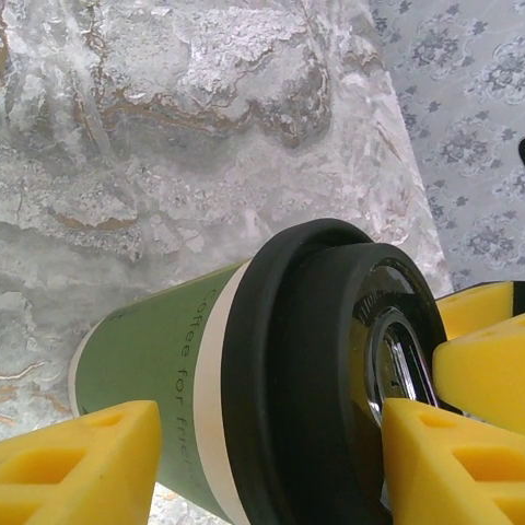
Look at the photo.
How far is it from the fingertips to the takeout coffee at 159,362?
Roughly 36 millimetres.

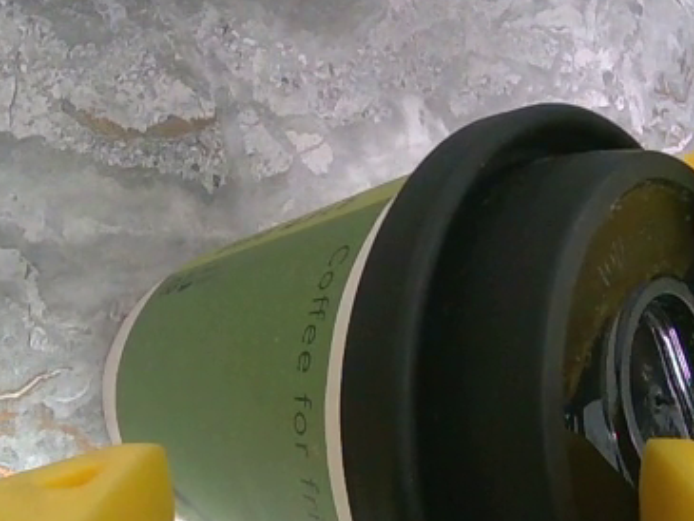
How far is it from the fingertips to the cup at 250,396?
Roughly 28 millimetres.

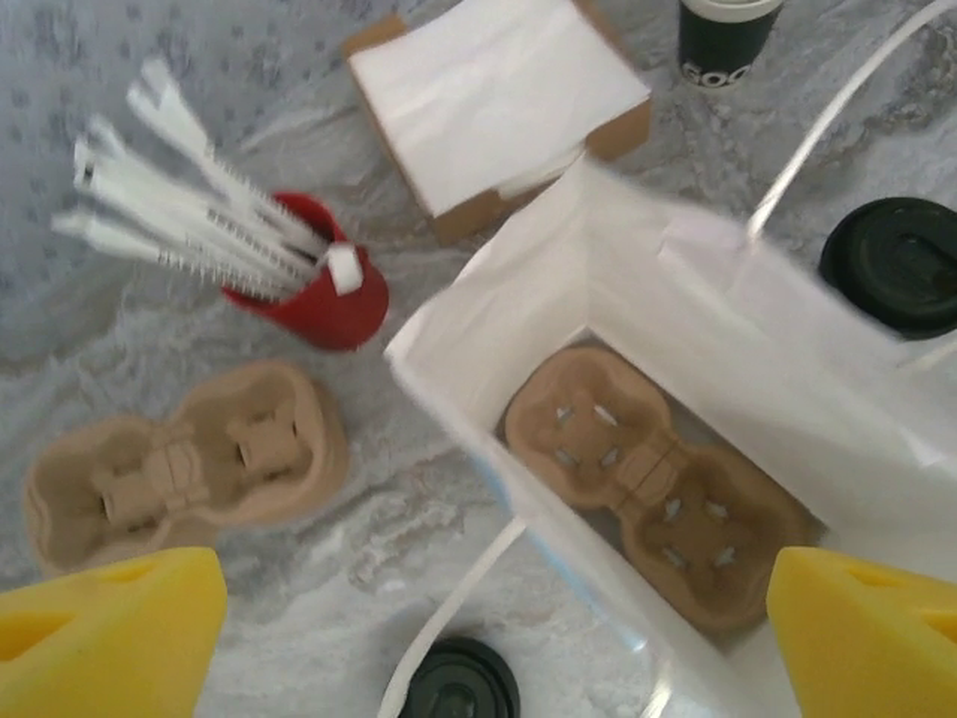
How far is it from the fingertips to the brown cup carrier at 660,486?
Roughly 331 millimetres.

